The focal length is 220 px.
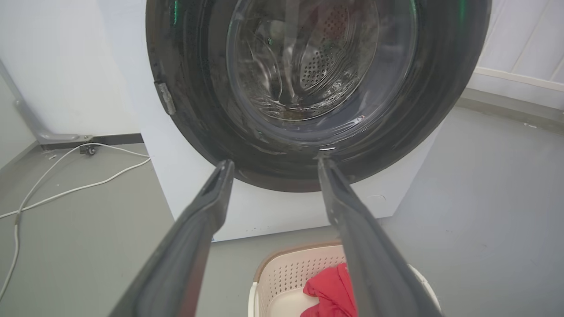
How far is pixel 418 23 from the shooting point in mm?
321

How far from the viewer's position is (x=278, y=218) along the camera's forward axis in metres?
0.576

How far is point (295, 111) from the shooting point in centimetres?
44.2

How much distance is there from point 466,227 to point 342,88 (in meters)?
0.649

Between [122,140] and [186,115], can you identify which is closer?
[186,115]

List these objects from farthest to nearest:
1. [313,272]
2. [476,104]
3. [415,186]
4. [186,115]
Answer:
[476,104], [415,186], [313,272], [186,115]

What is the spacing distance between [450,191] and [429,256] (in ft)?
1.119

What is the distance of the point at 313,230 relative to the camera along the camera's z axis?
0.651 meters

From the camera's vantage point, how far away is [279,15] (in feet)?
1.076

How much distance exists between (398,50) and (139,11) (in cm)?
39.4

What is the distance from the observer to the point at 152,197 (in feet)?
2.508

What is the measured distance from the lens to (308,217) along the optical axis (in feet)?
1.953

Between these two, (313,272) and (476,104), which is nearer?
(313,272)

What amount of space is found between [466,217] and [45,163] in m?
1.694

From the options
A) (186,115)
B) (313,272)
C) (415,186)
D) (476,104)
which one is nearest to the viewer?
(186,115)

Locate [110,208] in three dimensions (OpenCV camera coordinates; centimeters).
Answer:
(-58.2, 19.2, 72.2)

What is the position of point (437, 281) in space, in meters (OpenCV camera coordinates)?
(0.408, 0.334, 0.538)

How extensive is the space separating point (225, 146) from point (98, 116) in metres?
0.918

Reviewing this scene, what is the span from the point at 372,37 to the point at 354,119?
151mm

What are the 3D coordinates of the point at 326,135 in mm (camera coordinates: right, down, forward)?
(96, -35, 449)

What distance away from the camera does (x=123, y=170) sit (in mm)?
881

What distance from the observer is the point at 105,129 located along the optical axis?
0.978 m
